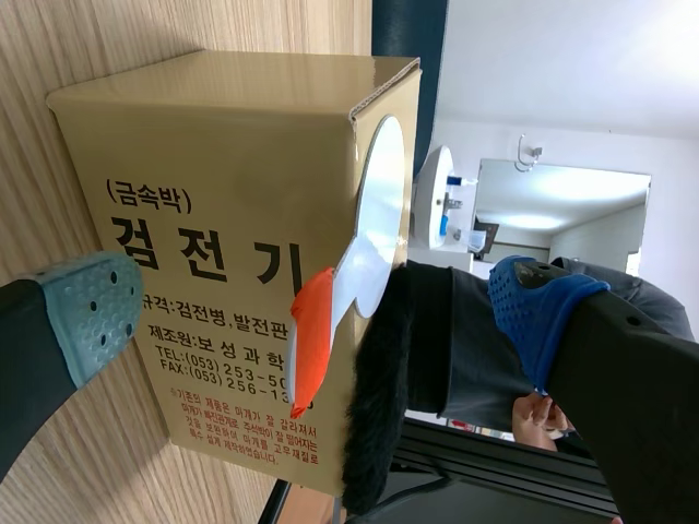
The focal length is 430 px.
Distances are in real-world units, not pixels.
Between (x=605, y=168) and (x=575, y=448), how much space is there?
204.7cm

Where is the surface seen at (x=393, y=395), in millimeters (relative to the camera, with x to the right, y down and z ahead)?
(14, 52, 161)

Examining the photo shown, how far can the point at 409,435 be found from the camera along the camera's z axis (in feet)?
2.655

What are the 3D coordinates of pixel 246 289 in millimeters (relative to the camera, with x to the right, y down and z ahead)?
(-38, 11, 148)

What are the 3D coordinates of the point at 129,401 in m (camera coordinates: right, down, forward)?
(-0.105, 0.066, 0.195)

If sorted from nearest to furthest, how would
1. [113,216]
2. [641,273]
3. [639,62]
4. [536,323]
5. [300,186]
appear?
[536,323] → [300,186] → [113,216] → [639,62] → [641,273]

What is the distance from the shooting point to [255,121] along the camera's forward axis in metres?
0.113

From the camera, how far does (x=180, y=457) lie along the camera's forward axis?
244 mm

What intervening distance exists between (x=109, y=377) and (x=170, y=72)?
0.128 metres

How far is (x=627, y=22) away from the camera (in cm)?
150.0

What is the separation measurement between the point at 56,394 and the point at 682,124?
107.03 inches

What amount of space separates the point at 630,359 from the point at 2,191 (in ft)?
0.545

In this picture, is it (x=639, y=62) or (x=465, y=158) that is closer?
(x=639, y=62)

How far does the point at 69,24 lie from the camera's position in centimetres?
13.8

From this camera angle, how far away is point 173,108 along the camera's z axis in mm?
118

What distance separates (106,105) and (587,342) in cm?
14.0

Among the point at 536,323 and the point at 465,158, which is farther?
the point at 465,158

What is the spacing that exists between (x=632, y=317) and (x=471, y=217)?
8.385 ft

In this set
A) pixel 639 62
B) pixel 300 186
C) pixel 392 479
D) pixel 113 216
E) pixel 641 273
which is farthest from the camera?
pixel 641 273

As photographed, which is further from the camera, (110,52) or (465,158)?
(465,158)

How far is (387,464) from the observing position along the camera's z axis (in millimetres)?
180

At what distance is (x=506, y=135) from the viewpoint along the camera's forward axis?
2.498m

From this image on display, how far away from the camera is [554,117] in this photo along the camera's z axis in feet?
7.557
